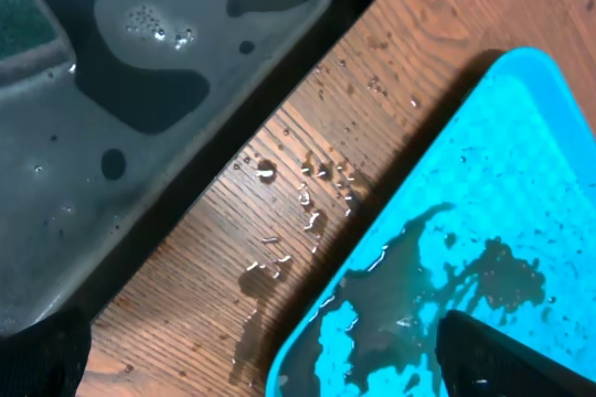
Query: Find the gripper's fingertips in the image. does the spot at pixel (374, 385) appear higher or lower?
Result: lower
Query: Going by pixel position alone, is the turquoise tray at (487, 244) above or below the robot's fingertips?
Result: above
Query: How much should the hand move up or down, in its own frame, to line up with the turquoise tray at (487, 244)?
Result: 7.2 centimeters down
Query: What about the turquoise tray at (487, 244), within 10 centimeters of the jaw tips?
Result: no
